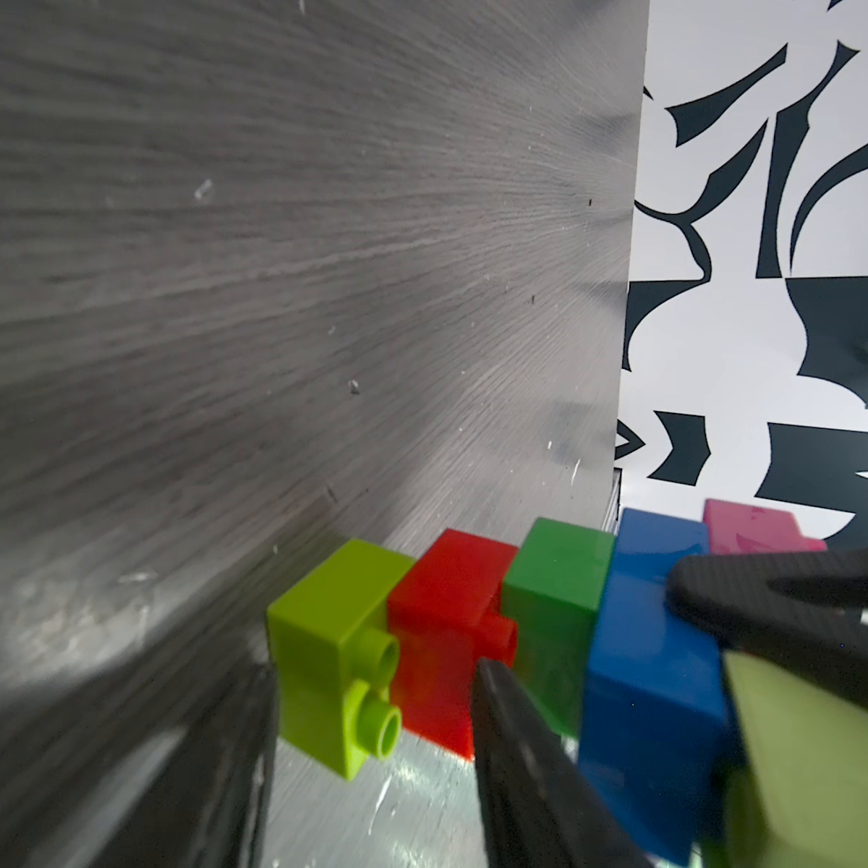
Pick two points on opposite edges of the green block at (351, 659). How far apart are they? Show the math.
Real size ≈ 2.5 cm
Edges: (271, 652), (397, 663)
Size in pixels = √((397 − 271)² + (663 − 652)²) = 126 px
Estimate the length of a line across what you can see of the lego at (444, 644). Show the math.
Real size ≈ 2.2 cm
Edges: (400, 644), (516, 644)
Size in pixels = 516 − 400 = 116 px
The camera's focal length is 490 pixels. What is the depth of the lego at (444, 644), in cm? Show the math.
Distance = focal length × real size / size in pixels = 490 × 2.2 / 116 = 9.3 cm
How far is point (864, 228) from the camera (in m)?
0.508
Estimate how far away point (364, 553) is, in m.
0.112
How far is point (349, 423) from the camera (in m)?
0.111
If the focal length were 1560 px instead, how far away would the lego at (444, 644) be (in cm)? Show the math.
Distance = focal length × real size / size in pixels = 1560 × 2.2 / 116 = 29.6 cm
